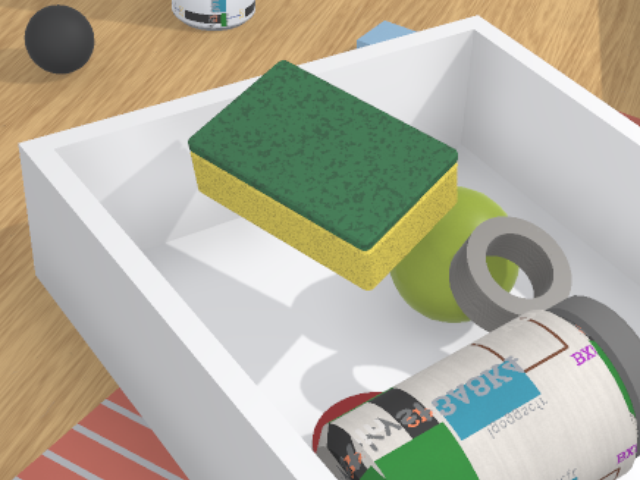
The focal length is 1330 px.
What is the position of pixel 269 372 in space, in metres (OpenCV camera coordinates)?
(-0.023, 0.059, 0.594)

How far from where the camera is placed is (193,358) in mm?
497

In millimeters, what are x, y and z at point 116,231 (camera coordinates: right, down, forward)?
(-84, -4, 554)

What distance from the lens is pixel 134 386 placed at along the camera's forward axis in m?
0.57

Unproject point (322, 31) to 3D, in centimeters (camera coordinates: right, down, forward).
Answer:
(0.2, -13.3, 85.5)

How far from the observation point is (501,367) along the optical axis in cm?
46.8

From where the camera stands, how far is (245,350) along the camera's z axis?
60.6 centimetres

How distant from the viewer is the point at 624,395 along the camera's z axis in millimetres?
470

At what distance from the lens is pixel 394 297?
2.097 ft

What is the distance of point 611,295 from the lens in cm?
64.5

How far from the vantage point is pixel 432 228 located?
58.3cm

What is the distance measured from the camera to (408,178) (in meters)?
0.56
